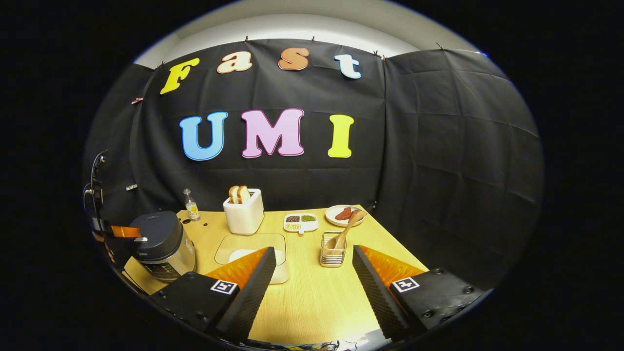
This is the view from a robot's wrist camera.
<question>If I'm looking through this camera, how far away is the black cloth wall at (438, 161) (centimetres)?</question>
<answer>69.8 cm</answer>
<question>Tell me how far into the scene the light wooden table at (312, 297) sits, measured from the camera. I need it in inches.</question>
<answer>11.8 in</answer>
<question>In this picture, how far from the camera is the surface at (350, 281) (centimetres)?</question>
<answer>35.6 cm</answer>
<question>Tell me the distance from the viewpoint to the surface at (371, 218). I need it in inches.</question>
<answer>29.4 in</answer>
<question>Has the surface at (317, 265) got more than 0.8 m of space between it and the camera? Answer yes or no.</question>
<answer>No</answer>
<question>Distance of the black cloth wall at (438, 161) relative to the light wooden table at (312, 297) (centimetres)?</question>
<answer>97.8 cm</answer>
